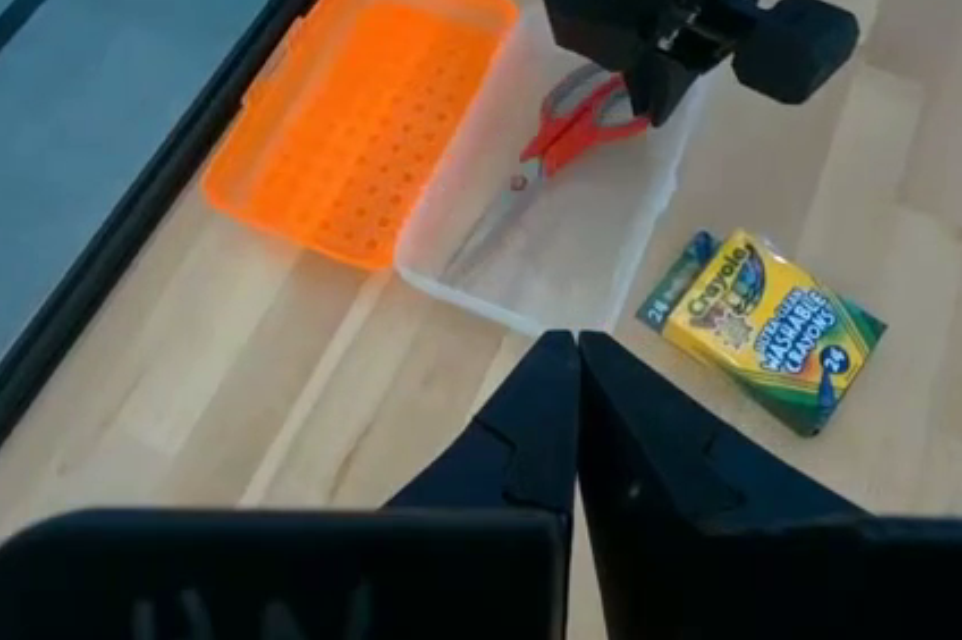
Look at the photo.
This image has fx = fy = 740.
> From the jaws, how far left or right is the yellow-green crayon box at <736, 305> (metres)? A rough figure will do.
right by 0.12
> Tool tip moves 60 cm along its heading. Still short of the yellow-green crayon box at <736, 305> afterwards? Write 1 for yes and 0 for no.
0
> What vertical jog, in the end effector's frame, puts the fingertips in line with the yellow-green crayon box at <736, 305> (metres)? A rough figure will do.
down by 0.12
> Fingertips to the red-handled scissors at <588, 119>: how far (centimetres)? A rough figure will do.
39
